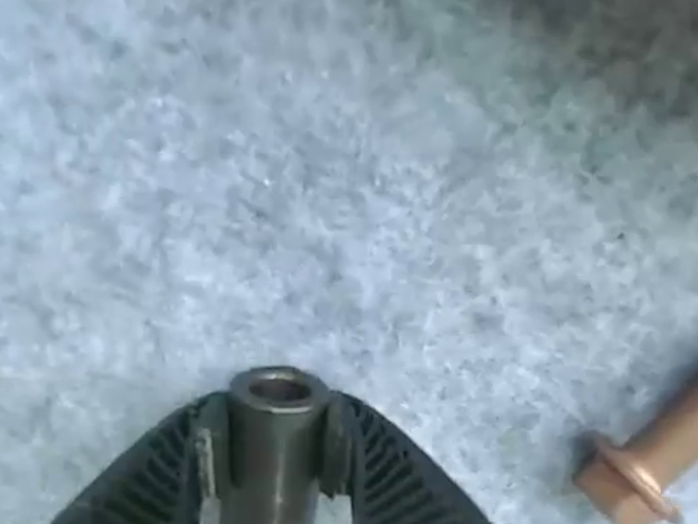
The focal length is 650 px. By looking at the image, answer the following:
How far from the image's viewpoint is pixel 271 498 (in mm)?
118

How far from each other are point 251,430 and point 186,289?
3.6cm

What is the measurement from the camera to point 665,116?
127mm

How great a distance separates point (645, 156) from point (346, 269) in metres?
0.062

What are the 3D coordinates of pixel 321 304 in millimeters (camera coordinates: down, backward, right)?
(9, -137, -6)

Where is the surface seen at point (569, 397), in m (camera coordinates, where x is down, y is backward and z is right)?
(0.029, -0.143, 0.048)

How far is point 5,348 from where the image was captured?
0.458ft

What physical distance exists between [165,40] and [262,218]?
3.8cm

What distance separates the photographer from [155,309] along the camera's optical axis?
137 mm

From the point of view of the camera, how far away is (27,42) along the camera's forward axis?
0.399ft

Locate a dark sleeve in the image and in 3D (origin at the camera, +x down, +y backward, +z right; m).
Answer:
(272, 484), at (0.040, -0.117, -0.014)

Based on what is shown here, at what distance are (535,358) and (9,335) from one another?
0.113 metres

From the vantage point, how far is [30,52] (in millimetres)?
122

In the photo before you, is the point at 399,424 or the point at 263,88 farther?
the point at 399,424

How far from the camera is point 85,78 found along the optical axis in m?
0.124

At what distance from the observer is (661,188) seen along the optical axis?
0.131 m
